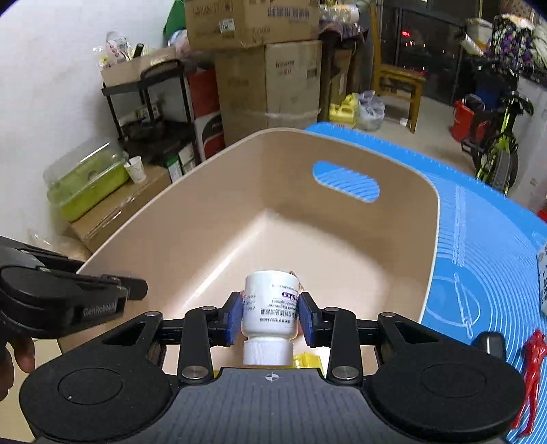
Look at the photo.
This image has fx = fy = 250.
Of the spot at pixel (200, 257) and the spot at pixel (287, 52), which one is farther from the camera?
Probably the spot at pixel (287, 52).
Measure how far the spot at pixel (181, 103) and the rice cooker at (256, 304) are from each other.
I can't tell, because I don't see any rice cooker.
What's the range from the camera to the white pill bottle?
Roughly 12.0 centimetres from the viewpoint.
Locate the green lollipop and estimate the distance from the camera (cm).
This photo doesn't show any green lollipop.
